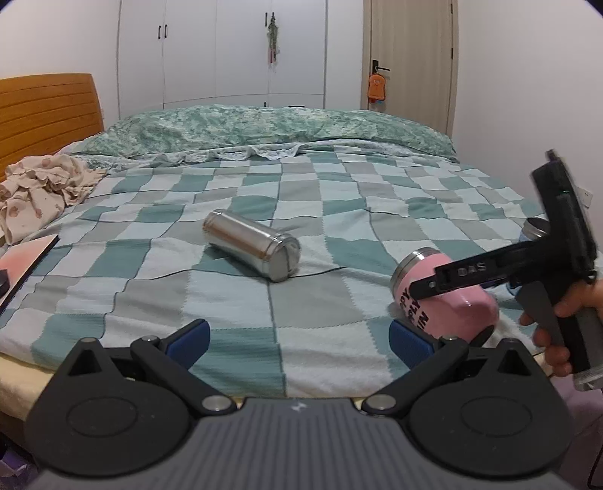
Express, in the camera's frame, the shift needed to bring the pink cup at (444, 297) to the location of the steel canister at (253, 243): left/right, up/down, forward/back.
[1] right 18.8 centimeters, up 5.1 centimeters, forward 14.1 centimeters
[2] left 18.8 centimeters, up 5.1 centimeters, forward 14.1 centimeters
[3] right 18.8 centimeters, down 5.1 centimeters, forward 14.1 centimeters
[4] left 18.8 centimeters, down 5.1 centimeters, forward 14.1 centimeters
[2] left 18.8 centimeters, up 5.1 centimeters, forward 14.1 centimeters
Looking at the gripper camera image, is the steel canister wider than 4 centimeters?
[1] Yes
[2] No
[1] Yes
